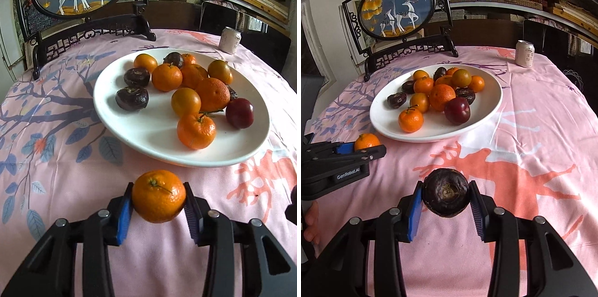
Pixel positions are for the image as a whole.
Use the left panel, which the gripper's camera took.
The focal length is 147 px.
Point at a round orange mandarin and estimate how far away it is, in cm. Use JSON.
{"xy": [158, 196], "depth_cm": 9.2}
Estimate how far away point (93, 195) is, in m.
0.13
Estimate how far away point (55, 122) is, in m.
0.18
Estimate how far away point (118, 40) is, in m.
0.37
